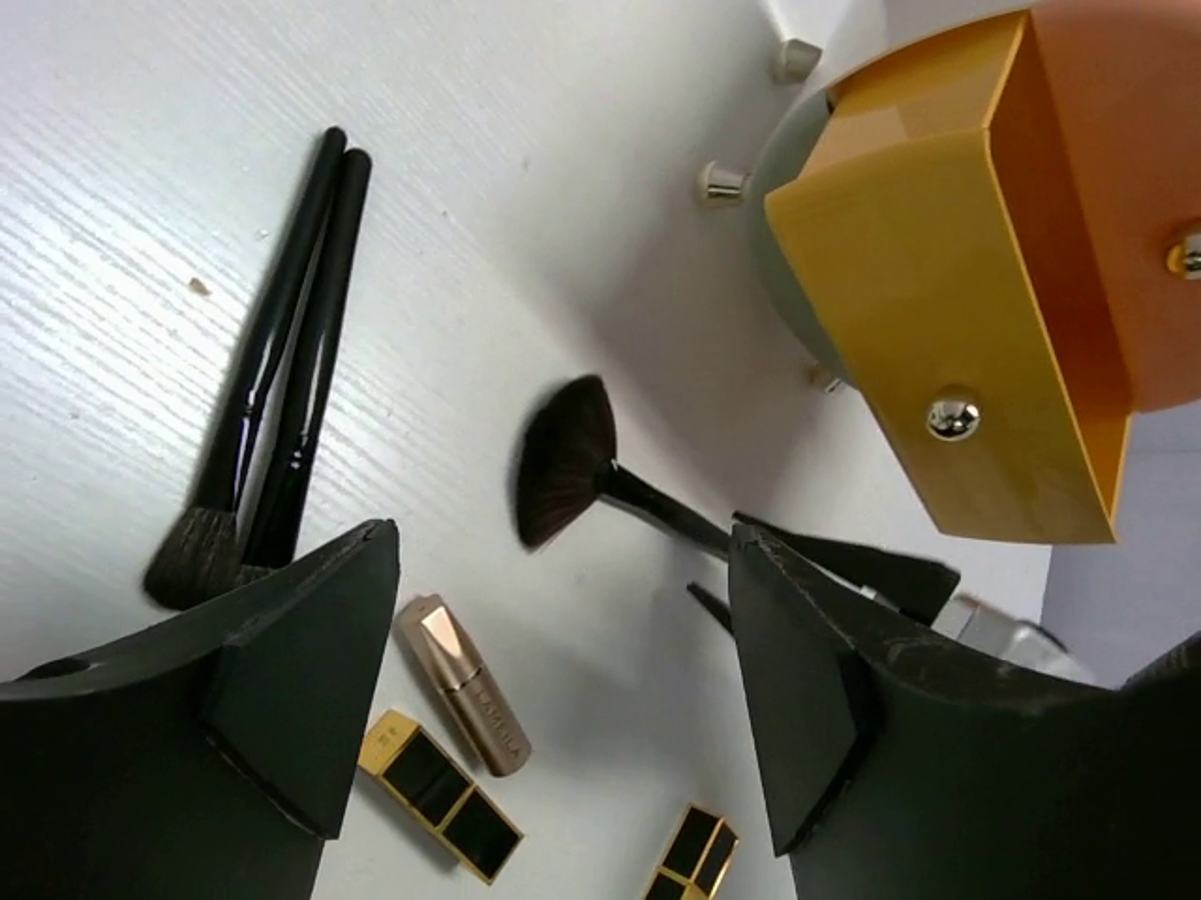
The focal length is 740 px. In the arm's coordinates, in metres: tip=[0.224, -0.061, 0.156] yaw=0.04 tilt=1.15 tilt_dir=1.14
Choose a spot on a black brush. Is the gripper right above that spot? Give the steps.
Black brush: pixel (194, 567)
Where the gripper would land: (283, 525)
Gap right in the picture ≈ -0.028 m
Gap up in the picture ≈ -0.013 m
Picture right, in the arm's axes = (cos(yaw), sin(yaw)) = (cos(0.04), sin(0.04)) = (0.999, 0.040)
Picture up, in the arm's axes = (-sin(yaw), cos(yaw)) = (-0.040, 0.999)
Move = gap right × picture right + gap up × picture up = -0.028 × (0.999, 0.040) + (-0.013) × (-0.040, 0.999) = (-0.027, -0.014) m
Goal = tip + move = (0.224, -0.061) + (-0.027, -0.014) = (0.197, -0.075) m
Distance to move = √((-0.027)² + (-0.014)²) = 0.030 m
Lined up (within 0.02 m)? 0.030 ≥ 0.02, so no
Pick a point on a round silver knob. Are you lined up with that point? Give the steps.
Round silver knob: pixel (952, 417)
Where the gripper would land: (283, 525)
Gap right in the picture ≈ 0.213 m
Gap up in the picture ≈ 0.043 m
Picture right, in the arm's axes = (cos(yaw), sin(yaw)) = (cos(0.04), sin(0.04)) = (0.999, 0.040)
Picture up, in the arm's axes = (-sin(yaw), cos(yaw)) = (-0.040, 0.999)
Move = gap right × picture right + gap up × picture up = 0.213 × (0.999, 0.040) + 0.043 × (-0.040, 0.999) = (0.211, 0.051) m
Goal = tip + move = (0.224, -0.061) + (0.211, 0.051) = (0.435, -0.010) m
Distance to move = √(0.211² + 0.051²) = 0.217 m
Lined up (within 0.02 m)? 0.217 ≥ 0.02, so no
